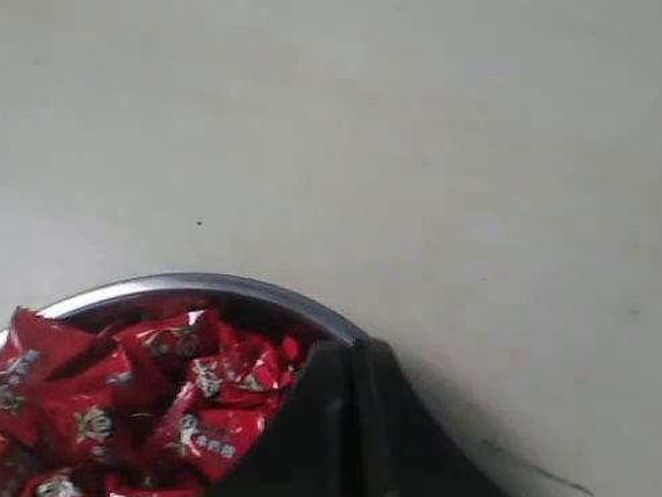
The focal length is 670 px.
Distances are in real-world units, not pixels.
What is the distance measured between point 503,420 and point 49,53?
12.36 inches

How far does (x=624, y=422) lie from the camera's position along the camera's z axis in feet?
0.828

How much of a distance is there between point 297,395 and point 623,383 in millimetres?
203

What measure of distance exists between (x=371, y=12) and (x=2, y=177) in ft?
0.696

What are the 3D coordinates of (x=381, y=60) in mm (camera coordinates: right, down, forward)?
(27, -99, 347)

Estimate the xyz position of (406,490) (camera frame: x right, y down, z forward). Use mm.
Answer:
(8, 26, 73)

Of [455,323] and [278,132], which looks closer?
[455,323]

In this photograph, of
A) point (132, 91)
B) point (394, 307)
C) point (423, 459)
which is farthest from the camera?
point (132, 91)

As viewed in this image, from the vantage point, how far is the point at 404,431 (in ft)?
0.284

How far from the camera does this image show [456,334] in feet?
0.909

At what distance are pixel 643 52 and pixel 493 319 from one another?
162mm

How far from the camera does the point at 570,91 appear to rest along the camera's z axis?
0.321 meters

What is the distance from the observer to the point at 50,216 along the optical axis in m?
0.333

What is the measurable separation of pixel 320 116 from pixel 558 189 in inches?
4.78

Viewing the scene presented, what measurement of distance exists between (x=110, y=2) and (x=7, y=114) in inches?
3.59

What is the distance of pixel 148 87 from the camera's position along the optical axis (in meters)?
0.362

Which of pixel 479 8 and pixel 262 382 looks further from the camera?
pixel 479 8

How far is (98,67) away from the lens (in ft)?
1.228

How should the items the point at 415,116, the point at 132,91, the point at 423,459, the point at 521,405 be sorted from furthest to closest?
the point at 132,91 → the point at 415,116 → the point at 521,405 → the point at 423,459

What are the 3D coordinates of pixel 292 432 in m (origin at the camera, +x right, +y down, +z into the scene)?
(-0.005, 0.023, 0.086)

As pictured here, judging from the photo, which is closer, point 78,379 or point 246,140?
point 78,379

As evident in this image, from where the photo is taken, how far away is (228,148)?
33.6 centimetres

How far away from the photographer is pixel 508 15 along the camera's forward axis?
0.348 m
